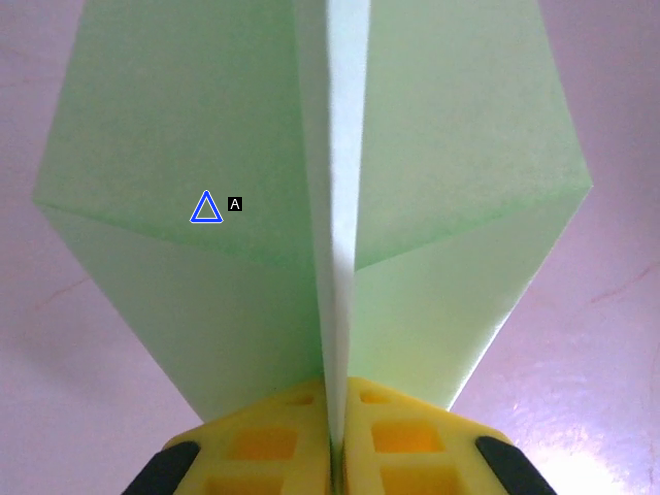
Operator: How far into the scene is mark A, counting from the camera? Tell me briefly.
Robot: 7.2 centimetres.
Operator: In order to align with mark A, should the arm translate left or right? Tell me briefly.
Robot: From what I can see, left.
